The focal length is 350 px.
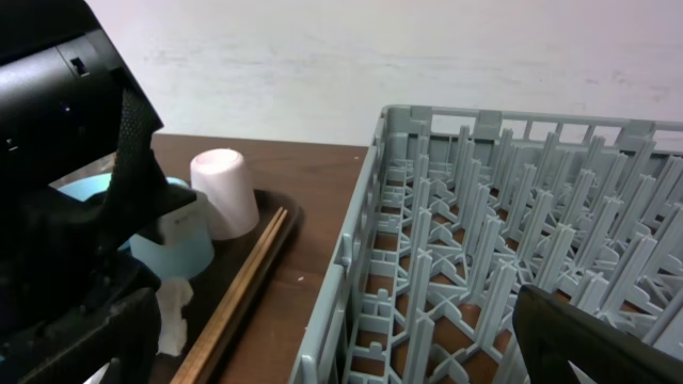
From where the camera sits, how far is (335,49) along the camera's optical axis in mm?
552

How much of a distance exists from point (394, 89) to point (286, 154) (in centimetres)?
20.9

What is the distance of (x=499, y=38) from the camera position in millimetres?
502

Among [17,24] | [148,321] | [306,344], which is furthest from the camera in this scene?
[306,344]

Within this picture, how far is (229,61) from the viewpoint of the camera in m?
0.591

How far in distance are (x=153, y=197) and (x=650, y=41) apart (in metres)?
0.636

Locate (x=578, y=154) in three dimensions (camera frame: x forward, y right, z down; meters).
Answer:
(0.475, 0.333, -0.050)

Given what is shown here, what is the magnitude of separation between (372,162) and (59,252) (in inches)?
9.58

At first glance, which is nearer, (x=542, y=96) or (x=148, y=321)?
(x=148, y=321)

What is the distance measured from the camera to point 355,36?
1.760ft

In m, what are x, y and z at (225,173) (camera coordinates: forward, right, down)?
(0.357, -0.116, -0.018)

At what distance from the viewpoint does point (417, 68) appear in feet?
1.781

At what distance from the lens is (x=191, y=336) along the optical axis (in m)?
0.278

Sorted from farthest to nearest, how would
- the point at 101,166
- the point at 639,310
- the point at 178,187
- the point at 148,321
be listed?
the point at 101,166
the point at 639,310
the point at 178,187
the point at 148,321

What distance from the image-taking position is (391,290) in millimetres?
311

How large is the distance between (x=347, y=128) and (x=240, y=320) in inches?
15.84

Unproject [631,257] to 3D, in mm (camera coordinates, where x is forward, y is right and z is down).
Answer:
(246, 210, 48)

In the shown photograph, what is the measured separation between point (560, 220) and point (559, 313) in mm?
362

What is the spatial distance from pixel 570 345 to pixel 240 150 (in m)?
0.581

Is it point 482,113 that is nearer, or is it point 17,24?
point 17,24

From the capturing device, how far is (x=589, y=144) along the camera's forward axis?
468mm

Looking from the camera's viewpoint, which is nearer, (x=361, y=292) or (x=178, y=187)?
(x=178, y=187)

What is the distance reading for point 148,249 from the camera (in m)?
0.308
